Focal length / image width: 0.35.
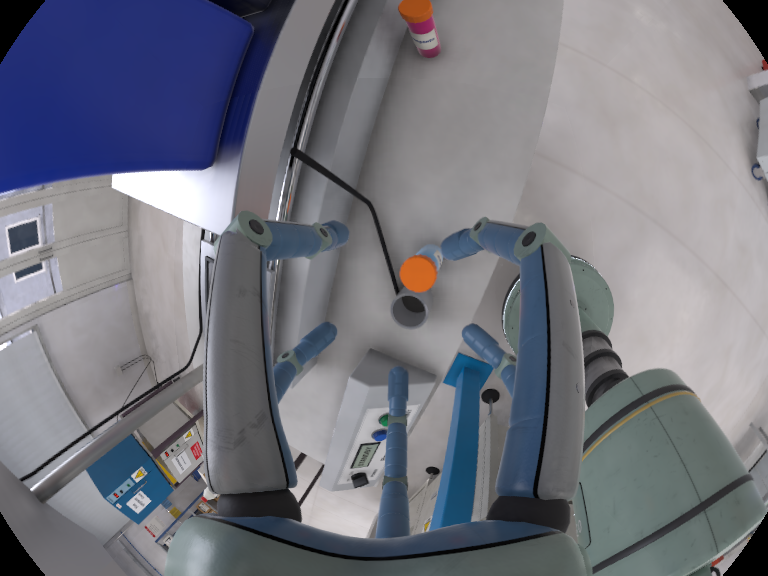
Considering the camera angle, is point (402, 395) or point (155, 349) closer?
point (402, 395)

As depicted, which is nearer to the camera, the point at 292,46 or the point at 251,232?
the point at 251,232

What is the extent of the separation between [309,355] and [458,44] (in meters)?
0.386

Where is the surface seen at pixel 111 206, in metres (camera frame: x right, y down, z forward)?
(-2.842, -0.850, 1.655)

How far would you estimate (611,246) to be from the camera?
33.86 inches

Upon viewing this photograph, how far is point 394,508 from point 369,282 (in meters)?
0.294

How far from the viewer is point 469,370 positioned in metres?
1.198

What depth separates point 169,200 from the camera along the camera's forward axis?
153 mm

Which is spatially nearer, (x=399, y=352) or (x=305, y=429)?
(x=399, y=352)

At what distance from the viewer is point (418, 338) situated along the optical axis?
36.9 cm

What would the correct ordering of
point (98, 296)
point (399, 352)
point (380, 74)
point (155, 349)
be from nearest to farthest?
point (380, 74)
point (399, 352)
point (98, 296)
point (155, 349)

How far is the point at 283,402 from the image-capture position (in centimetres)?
51.3

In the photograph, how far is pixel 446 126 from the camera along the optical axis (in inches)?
10.84

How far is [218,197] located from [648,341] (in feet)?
5.521

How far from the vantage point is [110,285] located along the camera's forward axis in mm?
1901

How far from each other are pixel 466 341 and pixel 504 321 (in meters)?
0.838

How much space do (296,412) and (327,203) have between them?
44.5 cm

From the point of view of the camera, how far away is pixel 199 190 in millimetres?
139

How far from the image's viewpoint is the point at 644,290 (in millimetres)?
841

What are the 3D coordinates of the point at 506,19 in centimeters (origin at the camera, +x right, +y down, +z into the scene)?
(16.1, -35.2, 19.6)

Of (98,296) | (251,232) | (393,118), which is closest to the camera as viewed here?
(251,232)

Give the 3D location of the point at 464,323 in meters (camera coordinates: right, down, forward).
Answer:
(0.107, 0.047, 0.343)

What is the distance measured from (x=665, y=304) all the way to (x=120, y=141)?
170.5 centimetres
